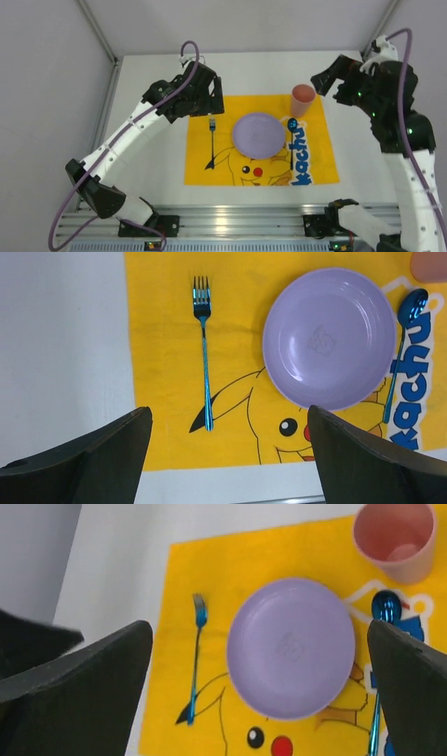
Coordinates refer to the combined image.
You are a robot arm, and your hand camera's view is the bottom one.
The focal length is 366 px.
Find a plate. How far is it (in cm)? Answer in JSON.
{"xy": [291, 647], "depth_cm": 53.1}
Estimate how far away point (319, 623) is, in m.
0.52
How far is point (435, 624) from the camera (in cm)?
45.2
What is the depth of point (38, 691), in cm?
7.8
